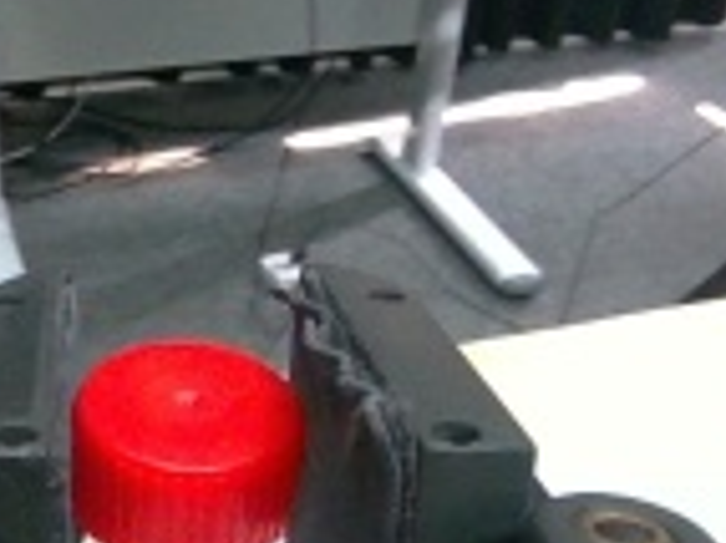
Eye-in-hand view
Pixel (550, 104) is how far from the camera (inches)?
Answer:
91.1 inches
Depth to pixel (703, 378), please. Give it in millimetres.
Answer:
526 millimetres
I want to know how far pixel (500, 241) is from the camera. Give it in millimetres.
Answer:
1766 millimetres
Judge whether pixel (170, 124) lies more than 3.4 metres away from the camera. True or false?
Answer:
False
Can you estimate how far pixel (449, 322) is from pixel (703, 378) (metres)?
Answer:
1.102 metres
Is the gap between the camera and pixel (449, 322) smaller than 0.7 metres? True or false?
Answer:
False
